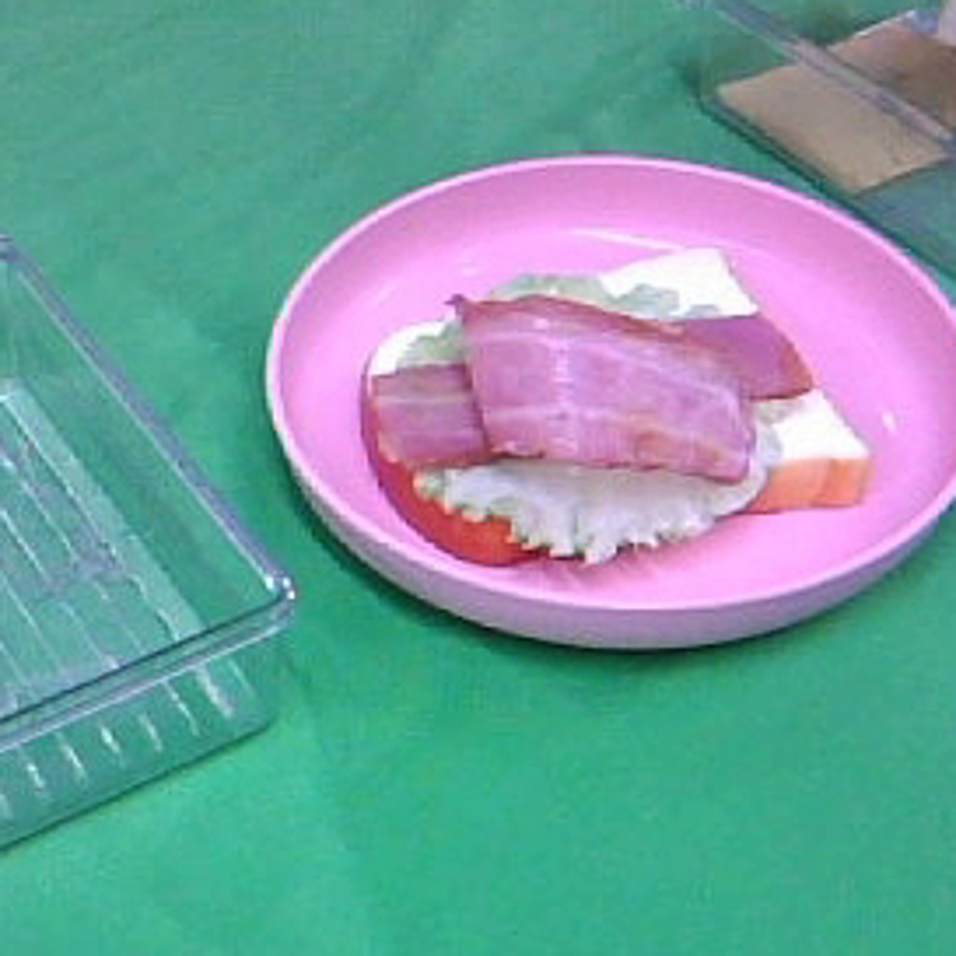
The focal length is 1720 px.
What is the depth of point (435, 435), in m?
0.50
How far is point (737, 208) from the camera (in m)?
0.57
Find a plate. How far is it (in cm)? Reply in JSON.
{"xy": [887, 341], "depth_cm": 53.8}
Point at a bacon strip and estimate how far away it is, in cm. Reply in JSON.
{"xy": [576, 383], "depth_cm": 46.9}
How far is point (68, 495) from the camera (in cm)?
52.7
